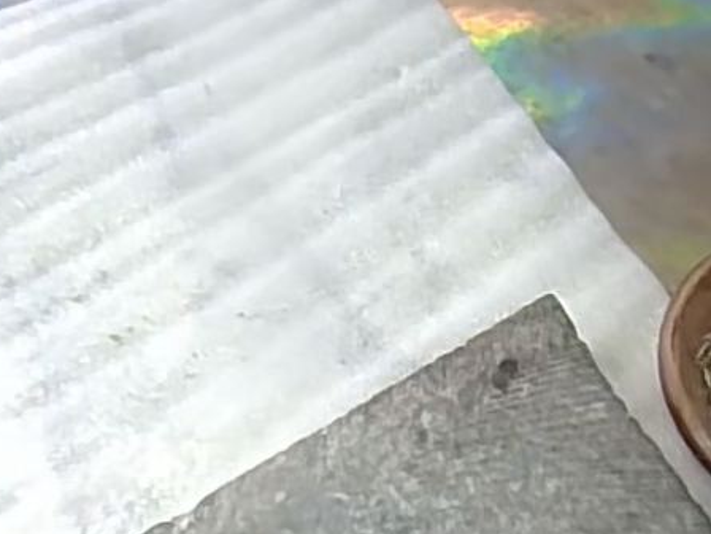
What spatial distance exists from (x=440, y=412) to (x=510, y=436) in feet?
0.071

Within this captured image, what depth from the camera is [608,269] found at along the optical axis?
0.365 metres

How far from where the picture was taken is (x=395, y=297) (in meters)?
0.365

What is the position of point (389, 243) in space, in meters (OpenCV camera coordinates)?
(0.014, -0.009, 0.378)

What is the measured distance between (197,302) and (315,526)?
0.128 meters

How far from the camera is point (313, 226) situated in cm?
38.5

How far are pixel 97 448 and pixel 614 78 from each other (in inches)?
10.41

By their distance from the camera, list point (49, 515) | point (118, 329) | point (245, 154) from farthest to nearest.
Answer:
point (245, 154) → point (118, 329) → point (49, 515)

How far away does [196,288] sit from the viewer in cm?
37.3

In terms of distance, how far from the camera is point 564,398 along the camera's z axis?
0.918 ft

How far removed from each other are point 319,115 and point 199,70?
6.0 cm

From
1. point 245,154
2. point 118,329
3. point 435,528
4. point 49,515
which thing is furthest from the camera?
point 245,154

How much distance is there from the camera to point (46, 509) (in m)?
0.332

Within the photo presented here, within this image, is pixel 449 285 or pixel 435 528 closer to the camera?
pixel 435 528

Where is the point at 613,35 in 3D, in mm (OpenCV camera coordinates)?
(122, -109, 433)

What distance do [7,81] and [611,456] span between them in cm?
29.8

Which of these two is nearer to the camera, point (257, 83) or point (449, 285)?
point (449, 285)

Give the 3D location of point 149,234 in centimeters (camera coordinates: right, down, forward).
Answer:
(-8.0, -1.3, 38.7)

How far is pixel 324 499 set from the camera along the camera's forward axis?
0.269m

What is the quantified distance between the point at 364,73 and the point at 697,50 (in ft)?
0.515

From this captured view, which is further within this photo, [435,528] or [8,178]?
[8,178]

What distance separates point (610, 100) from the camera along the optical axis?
0.414m

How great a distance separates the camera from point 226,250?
382mm
